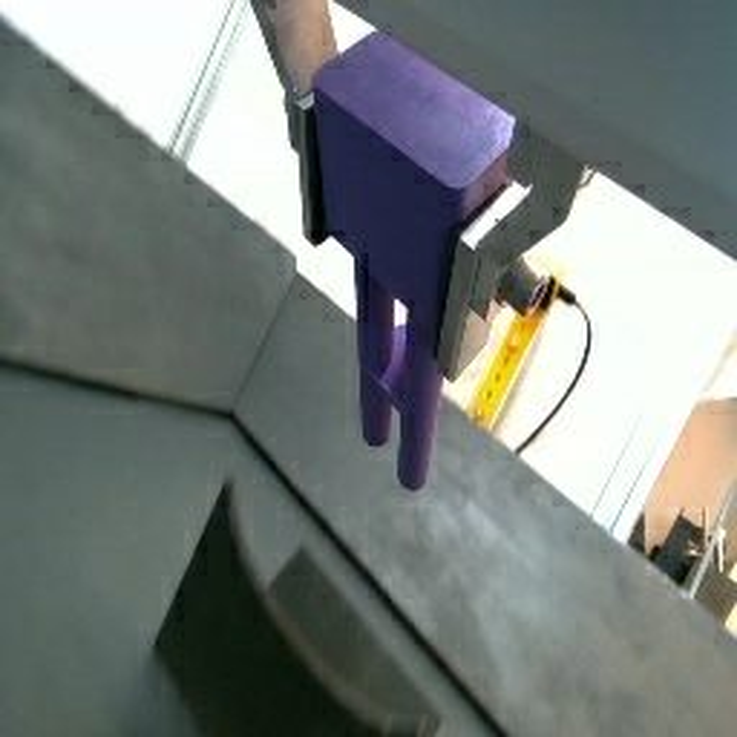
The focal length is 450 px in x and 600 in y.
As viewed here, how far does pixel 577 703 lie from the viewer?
1.193ft

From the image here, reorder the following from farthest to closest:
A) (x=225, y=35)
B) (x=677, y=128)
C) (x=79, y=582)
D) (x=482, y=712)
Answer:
(x=225, y=35) > (x=482, y=712) > (x=79, y=582) > (x=677, y=128)

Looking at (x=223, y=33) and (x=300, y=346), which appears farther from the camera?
(x=223, y=33)

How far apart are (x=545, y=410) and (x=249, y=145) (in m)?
0.67

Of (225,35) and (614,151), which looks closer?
(614,151)

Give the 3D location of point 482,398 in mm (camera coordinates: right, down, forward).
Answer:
(159, 26, 587)

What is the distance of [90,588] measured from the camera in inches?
8.90

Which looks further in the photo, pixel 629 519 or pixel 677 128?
pixel 629 519

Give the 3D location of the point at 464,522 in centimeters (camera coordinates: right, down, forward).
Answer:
(10.5, 11.3, 45.1)

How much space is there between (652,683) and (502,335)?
33.7 centimetres

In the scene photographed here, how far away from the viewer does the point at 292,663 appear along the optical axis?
0.619 feet

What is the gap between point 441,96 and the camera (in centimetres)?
12.5

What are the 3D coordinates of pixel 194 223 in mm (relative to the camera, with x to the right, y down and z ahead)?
(-184, -124, 500)

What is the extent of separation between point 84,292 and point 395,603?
0.34 meters

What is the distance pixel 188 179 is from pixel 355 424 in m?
0.28

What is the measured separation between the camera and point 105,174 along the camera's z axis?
1.342 ft

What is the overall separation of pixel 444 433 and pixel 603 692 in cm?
23.1

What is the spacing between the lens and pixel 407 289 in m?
0.14

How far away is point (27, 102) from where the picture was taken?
0.36m

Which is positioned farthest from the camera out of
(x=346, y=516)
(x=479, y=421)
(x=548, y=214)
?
(x=479, y=421)

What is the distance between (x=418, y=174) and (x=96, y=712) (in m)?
0.20

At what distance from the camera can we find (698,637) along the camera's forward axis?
0.40m

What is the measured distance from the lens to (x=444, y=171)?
0.12 meters
